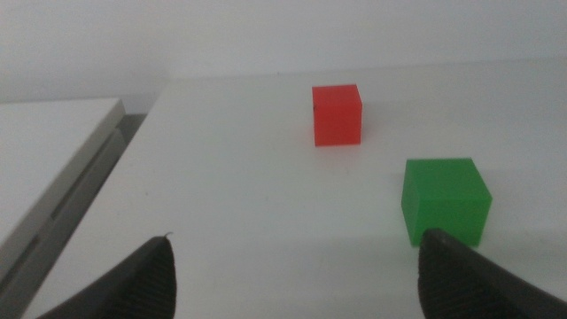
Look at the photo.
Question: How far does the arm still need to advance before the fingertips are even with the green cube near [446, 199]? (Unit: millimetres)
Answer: around 156 mm

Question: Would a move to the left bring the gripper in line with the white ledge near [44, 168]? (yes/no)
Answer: yes

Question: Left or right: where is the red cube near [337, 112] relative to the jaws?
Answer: right

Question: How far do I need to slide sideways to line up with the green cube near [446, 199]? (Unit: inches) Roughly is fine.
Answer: right: 4 in

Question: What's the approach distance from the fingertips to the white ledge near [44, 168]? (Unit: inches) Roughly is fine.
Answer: around 12 in

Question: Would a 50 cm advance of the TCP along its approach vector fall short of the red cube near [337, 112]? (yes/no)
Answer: no

